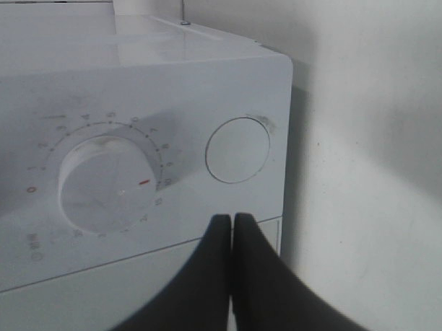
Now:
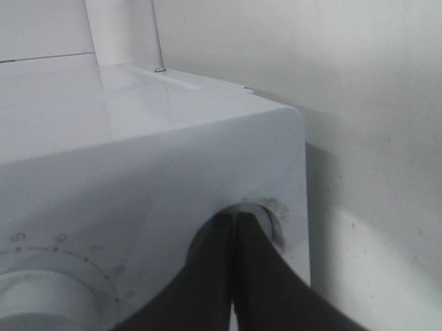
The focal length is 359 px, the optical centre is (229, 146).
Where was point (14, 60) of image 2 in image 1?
[35, 2]
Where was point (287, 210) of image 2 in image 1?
[274, 126]
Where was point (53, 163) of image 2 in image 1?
[134, 72]
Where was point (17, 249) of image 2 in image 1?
[110, 122]
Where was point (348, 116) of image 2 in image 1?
[323, 66]
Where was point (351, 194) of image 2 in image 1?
[319, 122]
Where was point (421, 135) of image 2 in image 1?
[363, 78]
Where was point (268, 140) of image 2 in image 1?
[266, 76]
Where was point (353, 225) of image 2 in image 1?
[318, 144]
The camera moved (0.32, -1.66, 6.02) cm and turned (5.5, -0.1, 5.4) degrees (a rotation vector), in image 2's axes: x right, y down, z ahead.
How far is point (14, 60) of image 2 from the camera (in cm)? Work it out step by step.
Same point in image 1: (35, 2)
Lens distortion: small
Corrected for the turn = (35, 2) rotated by (-5.5, 0.1, -5.4) degrees = (31, 59)
Parallax in x = 31 - 14 = 17 px
Pixels from centre = 31 - 229 = -198 px
Depth = (focal length * move right - pixels from centre * move ahead) / parallax = (359 * 0.32 - (-198) * 6.02) / 17 = (114.88 - (-1191.96)) / 17 = 1306.84 / 17 = 76.9 cm
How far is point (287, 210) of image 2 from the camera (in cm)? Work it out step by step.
Same point in image 1: (274, 126)
Lens distortion: small
Corrected for the turn = (274, 126) rotated by (-5.5, 0.1, -5.4) degrees = (274, 156)
Parallax in y = 156 - 210 = -54 px
Pixels from centre = 156 - 146 = 10 px
Depth = (focal length * move down - pixels from centre * move ahead) / parallax = (359 * (-1.66) - 10 * 6.02) / (-54) = (-595.94 - 60.2) / (-54) = -656.14 / (-54) = 12.2 cm
